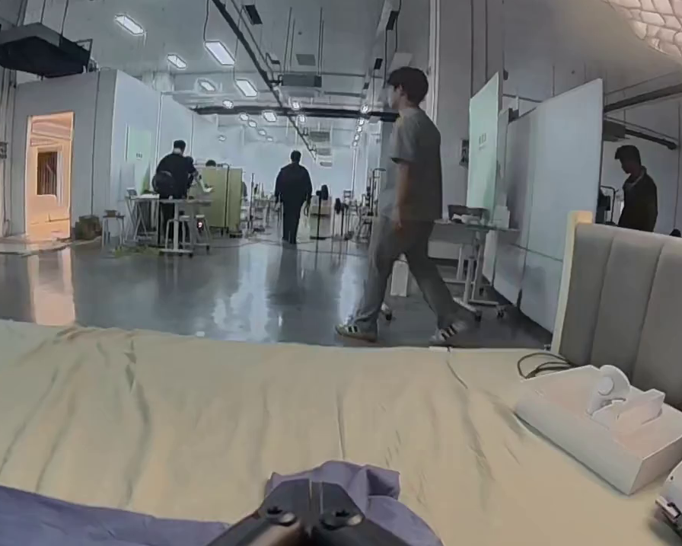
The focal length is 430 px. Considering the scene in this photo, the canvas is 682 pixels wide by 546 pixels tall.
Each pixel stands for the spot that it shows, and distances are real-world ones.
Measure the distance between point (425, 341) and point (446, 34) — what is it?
4923 millimetres

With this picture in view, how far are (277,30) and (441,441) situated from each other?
814.2 cm

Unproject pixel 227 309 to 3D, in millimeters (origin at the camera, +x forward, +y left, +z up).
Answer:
(3207, 863, -273)

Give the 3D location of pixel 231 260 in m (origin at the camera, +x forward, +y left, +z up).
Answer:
(5.141, 1.319, 0.156)

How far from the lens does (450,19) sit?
554.8cm

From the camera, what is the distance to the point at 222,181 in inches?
261.74

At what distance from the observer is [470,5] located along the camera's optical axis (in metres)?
5.474

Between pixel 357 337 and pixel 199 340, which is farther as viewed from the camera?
pixel 357 337

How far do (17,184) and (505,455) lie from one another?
835.5 centimetres

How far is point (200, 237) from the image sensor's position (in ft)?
21.352

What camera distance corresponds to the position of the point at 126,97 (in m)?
6.475

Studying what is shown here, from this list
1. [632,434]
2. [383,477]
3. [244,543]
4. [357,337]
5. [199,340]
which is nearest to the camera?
[244,543]

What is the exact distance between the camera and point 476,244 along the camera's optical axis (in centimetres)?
360.7

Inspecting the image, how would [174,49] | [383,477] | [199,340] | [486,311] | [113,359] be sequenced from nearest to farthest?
1. [383,477]
2. [113,359]
3. [199,340]
4. [486,311]
5. [174,49]

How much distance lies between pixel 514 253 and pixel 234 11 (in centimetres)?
619.9

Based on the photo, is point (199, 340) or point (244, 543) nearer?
point (244, 543)

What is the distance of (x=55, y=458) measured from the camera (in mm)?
460

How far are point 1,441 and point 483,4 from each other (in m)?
7.037

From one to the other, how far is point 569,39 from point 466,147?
3087 millimetres

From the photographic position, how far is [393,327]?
3.000m

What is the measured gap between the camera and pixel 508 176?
4007 millimetres

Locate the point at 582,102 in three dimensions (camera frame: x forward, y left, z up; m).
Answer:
(2.515, -1.631, 1.159)

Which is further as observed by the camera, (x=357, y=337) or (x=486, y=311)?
(x=486, y=311)
